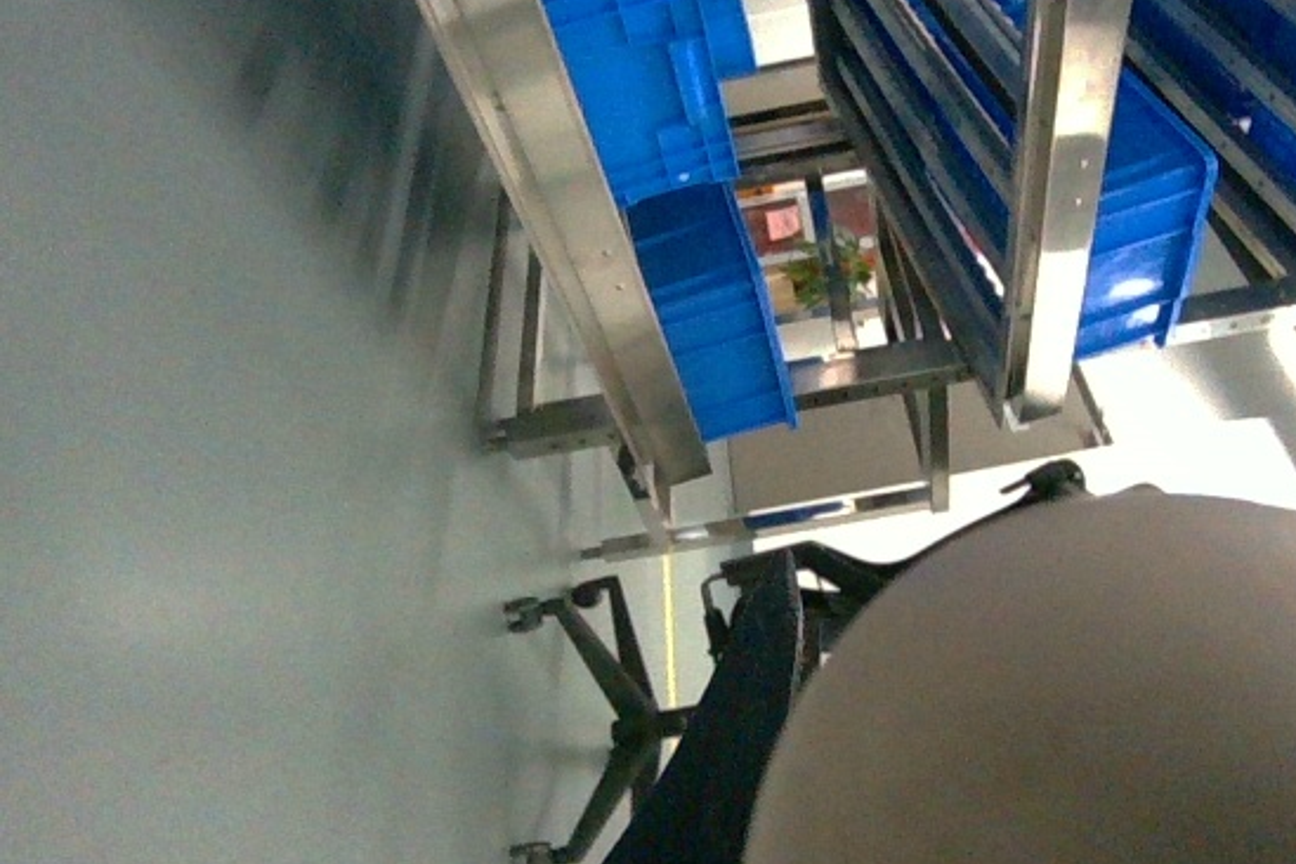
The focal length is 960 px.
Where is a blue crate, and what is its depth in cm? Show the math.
Position in the image: (699, 265)
Opposite edges: (665, 331), (767, 295)
Size in the image = sqrt((767 - 665)^2 + (331 - 295)^2) = 108 px
True size: about 14.0 cm
Distance from the camera = focal length * true size / size in the image = 960 * 14.0 / 108 = 124.4 cm
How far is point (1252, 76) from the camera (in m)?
1.479
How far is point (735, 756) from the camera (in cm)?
9.0
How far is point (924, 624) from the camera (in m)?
0.088
